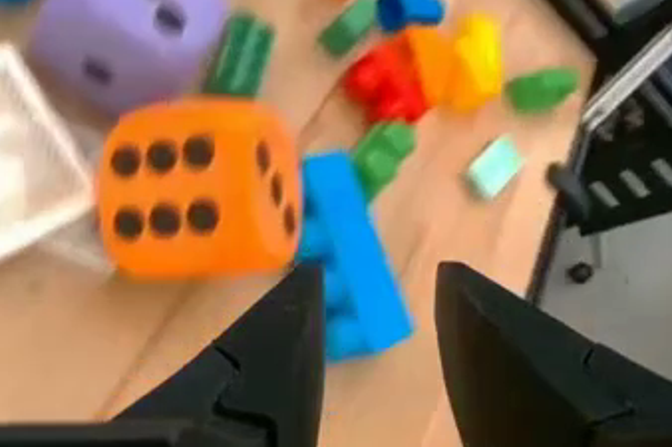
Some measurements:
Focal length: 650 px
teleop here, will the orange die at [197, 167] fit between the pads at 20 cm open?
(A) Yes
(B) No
A
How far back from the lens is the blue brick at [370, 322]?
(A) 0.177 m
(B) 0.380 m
B
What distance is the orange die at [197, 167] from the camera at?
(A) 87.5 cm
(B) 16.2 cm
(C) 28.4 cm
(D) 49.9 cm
C
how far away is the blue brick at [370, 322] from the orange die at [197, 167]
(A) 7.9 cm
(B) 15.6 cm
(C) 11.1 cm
B
